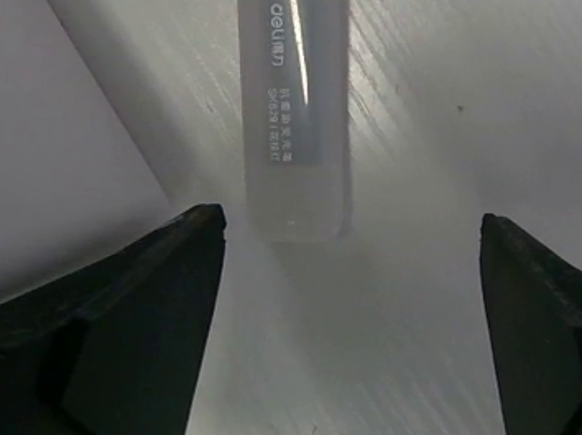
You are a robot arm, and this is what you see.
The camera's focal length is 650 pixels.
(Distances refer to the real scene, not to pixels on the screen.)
The direct distance between the spot at (541, 5) and the spot at (235, 289) works out to 11 cm.
The spot at (135, 301) lies at roughly 10 cm from the camera.
The spot at (344, 235) is at a depth of 17 cm.
In camera coordinates, the spot at (76, 215) has a depth of 13 cm.
The camera depth at the spot at (541, 5) is 14 cm.
The spot at (344, 235) and the spot at (76, 215) are 6 cm apart.
Looking at the spot at (235, 289) and the spot at (559, 417), what sits nearer the lens is the spot at (559, 417).
In the real scene, the spot at (559, 417) and the spot at (135, 301) are separated by 6 cm, point to point.
